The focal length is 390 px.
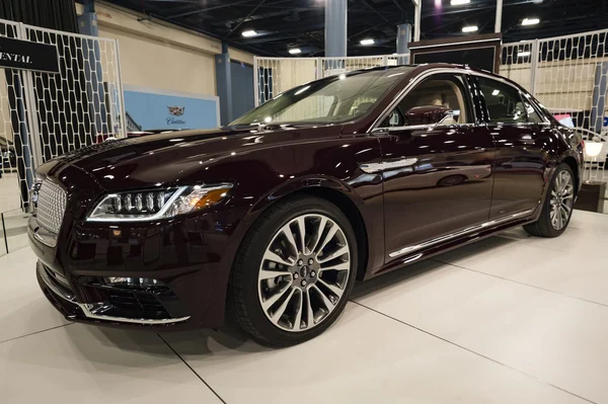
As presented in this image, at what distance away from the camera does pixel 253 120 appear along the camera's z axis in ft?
8.04

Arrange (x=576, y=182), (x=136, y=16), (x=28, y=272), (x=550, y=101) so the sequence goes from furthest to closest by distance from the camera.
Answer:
(x=136, y=16) → (x=550, y=101) → (x=576, y=182) → (x=28, y=272)

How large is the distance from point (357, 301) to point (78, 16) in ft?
35.7

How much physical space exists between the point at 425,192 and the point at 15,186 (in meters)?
7.08

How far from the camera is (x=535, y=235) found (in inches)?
132

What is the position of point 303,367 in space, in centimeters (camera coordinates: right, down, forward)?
(0, 65, 153)

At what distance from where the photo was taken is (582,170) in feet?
11.1

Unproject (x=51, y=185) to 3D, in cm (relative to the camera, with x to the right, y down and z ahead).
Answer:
(-101, -6, 156)

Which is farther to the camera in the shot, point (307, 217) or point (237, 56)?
point (237, 56)

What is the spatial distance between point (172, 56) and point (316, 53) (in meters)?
7.09

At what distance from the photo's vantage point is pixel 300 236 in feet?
5.32

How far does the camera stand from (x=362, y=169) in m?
1.78

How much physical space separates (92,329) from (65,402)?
535 millimetres

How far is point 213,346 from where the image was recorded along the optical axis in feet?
5.55

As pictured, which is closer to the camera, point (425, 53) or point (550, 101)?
point (425, 53)

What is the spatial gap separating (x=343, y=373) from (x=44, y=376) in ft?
3.79

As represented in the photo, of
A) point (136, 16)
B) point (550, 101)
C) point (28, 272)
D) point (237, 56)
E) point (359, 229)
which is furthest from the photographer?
point (237, 56)

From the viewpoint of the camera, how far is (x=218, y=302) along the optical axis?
4.72 feet

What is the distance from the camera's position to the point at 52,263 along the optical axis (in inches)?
56.5

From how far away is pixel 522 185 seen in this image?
2711mm

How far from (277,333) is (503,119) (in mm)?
2130

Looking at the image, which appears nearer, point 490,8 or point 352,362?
point 352,362

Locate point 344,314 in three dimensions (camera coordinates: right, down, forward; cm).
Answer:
(20, 57, 196)
